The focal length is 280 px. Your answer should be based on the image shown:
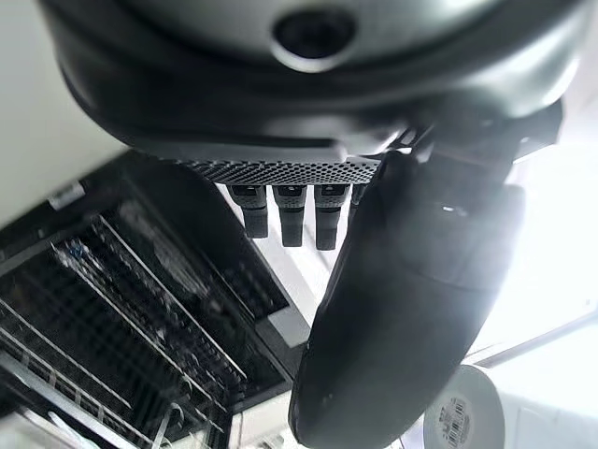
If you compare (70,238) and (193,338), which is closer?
(70,238)

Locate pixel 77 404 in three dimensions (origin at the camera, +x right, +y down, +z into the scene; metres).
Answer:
(-0.334, 0.236, 0.397)

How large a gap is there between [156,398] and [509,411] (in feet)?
1.75

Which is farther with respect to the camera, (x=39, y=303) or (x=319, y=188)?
(x=39, y=303)

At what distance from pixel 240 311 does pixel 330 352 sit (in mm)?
476

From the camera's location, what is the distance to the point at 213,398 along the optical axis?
56.6 cm

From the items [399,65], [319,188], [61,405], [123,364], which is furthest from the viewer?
[123,364]

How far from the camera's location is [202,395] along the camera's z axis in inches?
21.85

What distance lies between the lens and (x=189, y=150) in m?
0.05

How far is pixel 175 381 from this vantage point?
528 mm

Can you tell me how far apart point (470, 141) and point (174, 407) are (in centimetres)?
64.1

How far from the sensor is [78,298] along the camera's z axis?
44.3 cm

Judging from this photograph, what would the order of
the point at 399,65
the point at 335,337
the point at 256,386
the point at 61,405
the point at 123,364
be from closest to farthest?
the point at 399,65 < the point at 335,337 < the point at 61,405 < the point at 123,364 < the point at 256,386

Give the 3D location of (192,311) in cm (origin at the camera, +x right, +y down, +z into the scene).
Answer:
(-21.2, 13.0, 50.2)

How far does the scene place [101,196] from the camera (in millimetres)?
401

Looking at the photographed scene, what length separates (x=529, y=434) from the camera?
0.20m

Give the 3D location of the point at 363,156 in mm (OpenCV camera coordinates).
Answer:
(15, -24, 83)

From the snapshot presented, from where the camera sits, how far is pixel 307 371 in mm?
76

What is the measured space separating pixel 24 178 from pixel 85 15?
49.7 centimetres

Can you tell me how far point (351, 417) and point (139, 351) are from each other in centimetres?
54.7

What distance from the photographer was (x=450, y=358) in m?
0.07

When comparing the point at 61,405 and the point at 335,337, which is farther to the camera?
the point at 61,405

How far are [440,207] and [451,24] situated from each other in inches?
1.10
